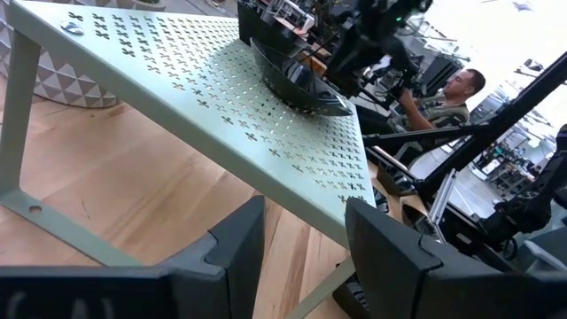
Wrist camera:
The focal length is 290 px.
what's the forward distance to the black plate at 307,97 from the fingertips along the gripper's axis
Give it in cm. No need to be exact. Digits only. 14
